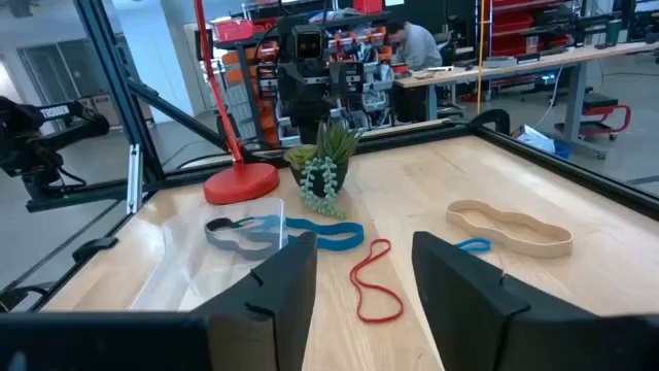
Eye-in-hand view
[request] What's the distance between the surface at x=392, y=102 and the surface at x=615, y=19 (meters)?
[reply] Straight line: 1.84 m.
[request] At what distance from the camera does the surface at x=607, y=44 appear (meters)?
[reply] 2.51 m, roughly.
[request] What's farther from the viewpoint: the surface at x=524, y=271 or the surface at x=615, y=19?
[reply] Looks like the surface at x=615, y=19.
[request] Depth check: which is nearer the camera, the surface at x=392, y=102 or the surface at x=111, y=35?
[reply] Looks like the surface at x=111, y=35.
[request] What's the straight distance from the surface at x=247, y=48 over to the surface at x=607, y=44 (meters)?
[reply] The distance is about 2.72 m.
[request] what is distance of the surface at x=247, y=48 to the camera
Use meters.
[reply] About 2.49 m from the camera.
